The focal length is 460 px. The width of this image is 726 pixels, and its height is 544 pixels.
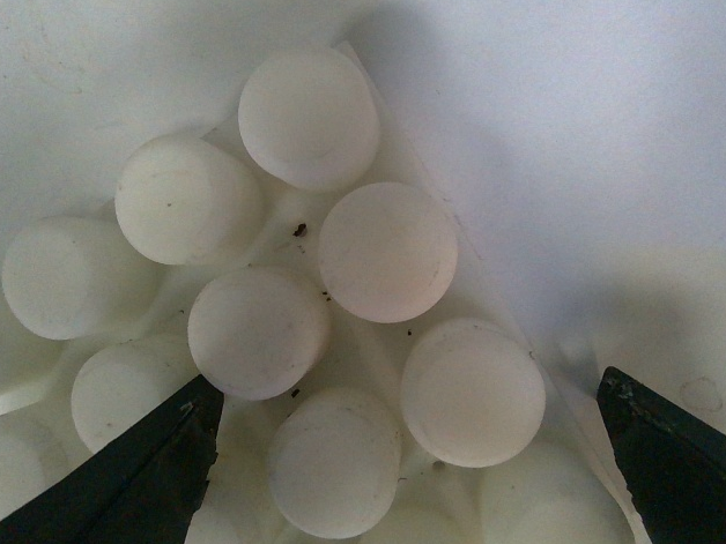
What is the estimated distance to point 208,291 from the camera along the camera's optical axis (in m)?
0.09

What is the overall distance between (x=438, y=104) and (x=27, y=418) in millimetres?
118

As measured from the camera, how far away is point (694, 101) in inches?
3.86

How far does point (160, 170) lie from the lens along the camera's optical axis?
93mm

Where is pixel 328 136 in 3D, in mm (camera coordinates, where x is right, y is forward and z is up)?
(-7, 88, 26)

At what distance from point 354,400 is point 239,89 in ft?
0.26

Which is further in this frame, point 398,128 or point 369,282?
point 398,128

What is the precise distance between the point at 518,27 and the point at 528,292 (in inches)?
2.35

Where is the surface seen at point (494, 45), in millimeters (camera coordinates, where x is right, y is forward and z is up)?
(30, 104, 51)

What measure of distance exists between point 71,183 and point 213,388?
7.2cm

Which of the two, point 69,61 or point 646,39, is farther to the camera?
point 69,61

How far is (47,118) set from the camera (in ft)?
0.40

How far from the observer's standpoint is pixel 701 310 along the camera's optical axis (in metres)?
0.10

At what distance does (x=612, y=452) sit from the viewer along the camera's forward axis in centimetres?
10.3

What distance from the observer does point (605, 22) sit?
100 millimetres

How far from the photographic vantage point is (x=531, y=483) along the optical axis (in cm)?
8.7

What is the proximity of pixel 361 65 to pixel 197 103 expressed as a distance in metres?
0.04

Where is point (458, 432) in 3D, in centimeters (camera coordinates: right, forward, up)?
(1.8, 8.5, -3.0)

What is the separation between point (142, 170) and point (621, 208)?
0.10m

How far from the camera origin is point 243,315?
9.0 centimetres
